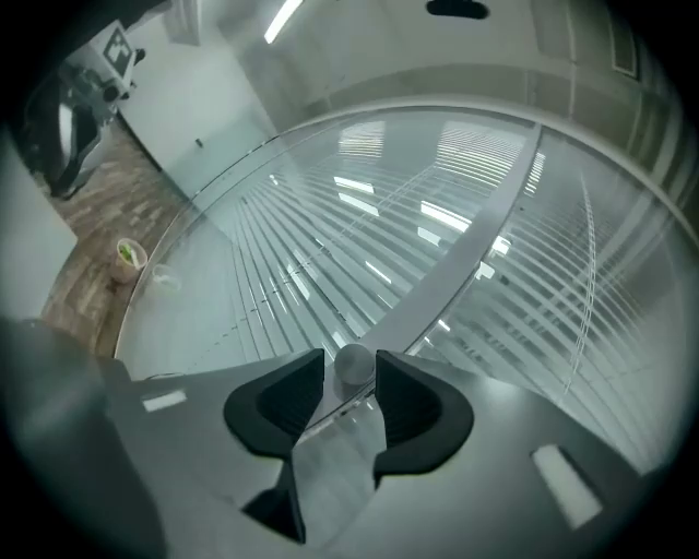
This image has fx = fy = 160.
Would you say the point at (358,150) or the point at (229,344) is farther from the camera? the point at (358,150)
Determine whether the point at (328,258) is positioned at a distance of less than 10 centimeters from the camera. no
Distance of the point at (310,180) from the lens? about 45 centimeters
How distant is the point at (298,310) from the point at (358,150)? about 57 centimeters
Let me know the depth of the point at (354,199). about 33 centimeters
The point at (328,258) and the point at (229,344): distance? about 21 centimeters
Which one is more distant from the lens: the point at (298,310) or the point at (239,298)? the point at (239,298)
